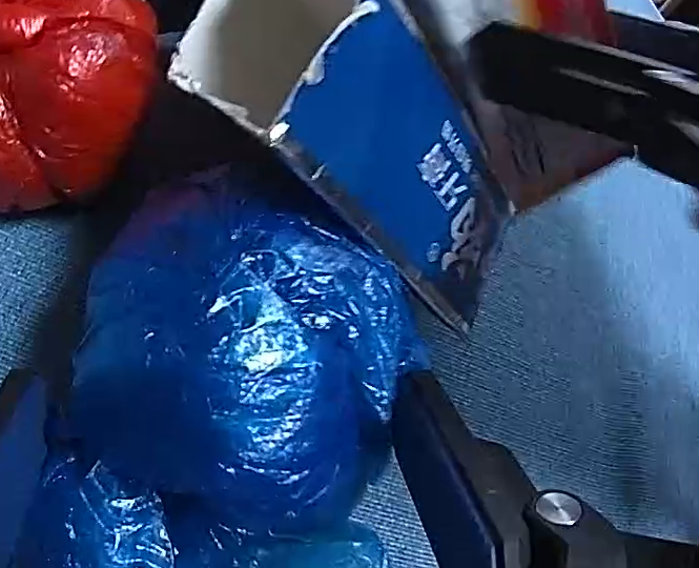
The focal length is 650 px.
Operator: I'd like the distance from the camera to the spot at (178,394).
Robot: approx. 9.7 cm
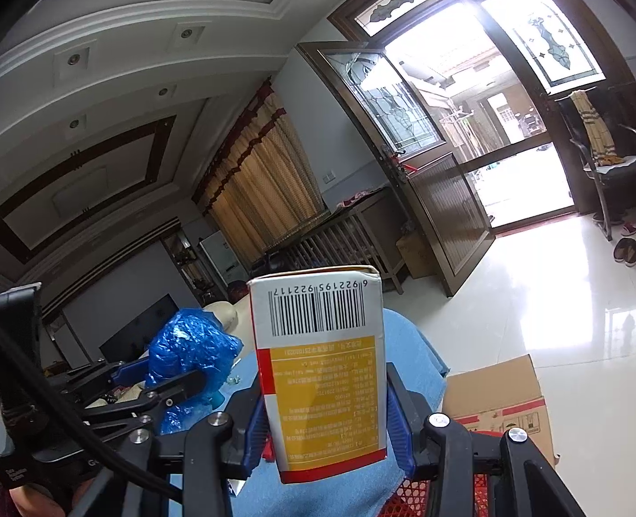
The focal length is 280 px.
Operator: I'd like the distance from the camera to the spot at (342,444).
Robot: approx. 8.2 cm
